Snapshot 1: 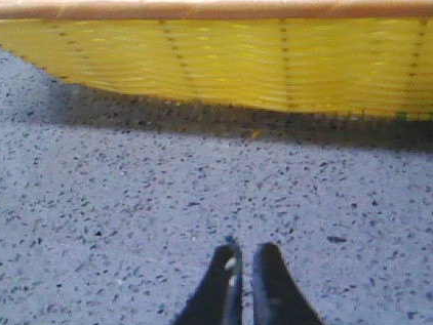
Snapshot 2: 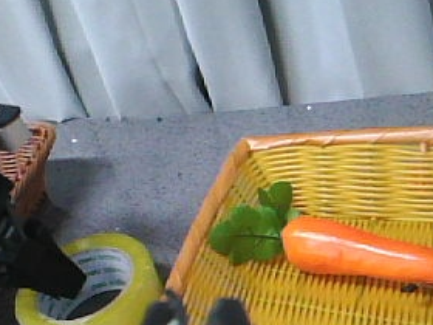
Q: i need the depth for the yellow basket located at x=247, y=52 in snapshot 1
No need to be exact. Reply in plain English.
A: The estimated depth of the yellow basket located at x=247, y=52 in snapshot 1 from the camera is 19 centimeters.
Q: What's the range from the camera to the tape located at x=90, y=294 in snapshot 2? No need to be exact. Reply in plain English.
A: Seen from the camera, the tape located at x=90, y=294 in snapshot 2 lies at a depth of 62 centimeters.
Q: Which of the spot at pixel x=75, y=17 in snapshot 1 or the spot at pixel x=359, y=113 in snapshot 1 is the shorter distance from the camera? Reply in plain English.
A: Of the spot at pixel x=75, y=17 in snapshot 1 and the spot at pixel x=359, y=113 in snapshot 1, the lower depth value goes to the spot at pixel x=75, y=17 in snapshot 1.
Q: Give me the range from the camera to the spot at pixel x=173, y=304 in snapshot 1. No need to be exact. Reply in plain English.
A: Relative to the camera, the spot at pixel x=173, y=304 in snapshot 1 sits at a depth of 16 centimeters.
